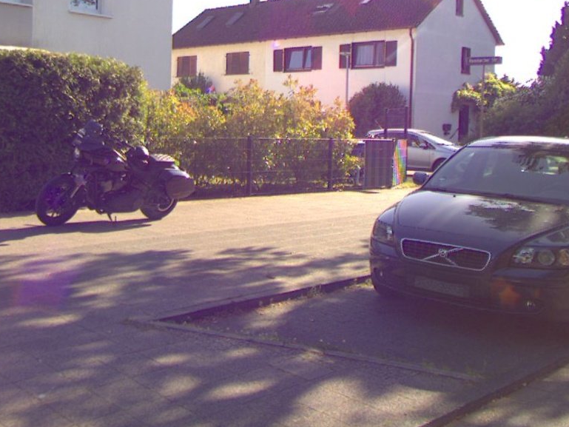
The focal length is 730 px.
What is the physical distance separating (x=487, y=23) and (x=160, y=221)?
34893mm

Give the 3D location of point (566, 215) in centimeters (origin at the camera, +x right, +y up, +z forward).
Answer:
(205, 1, 608)

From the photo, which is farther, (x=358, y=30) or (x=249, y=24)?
(x=249, y=24)

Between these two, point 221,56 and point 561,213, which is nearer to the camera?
point 561,213

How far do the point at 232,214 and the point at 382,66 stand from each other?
91.3ft

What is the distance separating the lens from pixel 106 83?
10.6 meters

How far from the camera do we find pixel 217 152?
13.2 m

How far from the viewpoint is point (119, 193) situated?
30.3ft

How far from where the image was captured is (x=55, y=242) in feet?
25.1

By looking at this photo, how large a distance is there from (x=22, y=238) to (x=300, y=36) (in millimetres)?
33590

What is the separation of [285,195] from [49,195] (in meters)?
5.85

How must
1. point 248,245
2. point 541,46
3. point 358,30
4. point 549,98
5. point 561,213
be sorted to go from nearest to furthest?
point 561,213
point 248,245
point 549,98
point 358,30
point 541,46

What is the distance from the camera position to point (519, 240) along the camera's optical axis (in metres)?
5.80

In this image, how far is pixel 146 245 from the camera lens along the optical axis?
782cm

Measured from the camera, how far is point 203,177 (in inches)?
518

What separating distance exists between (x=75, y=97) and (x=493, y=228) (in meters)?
6.15

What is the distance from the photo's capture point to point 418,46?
117ft

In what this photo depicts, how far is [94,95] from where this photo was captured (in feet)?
33.9

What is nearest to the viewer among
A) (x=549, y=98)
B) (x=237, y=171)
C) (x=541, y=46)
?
(x=237, y=171)

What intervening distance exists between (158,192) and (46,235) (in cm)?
213

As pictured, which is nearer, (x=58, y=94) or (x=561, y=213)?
(x=561, y=213)

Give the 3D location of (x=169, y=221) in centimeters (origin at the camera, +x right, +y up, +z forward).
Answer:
(-152, -11, 966)

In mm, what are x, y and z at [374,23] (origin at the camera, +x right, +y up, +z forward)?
(4268, 8910, 36620)
